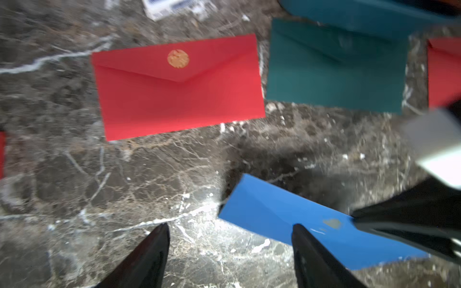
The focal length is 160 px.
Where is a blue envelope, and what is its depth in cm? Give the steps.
Location: (287, 214)
Edges: (230, 195), (391, 261)
Apparent size = √((391 − 230)² + (261 − 195)²) = 174 px
Actual size ≈ 20.6 cm
Distance from the camera = focal length × actual size ÷ apparent size = 160 × 20.6 ÷ 174 = 18.9 cm
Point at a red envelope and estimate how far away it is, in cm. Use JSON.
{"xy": [179, 87], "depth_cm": 22.3}
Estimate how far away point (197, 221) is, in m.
0.232
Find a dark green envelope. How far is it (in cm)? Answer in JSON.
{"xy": [334, 72], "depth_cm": 24.2}
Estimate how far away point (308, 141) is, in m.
0.243
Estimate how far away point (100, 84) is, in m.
0.214
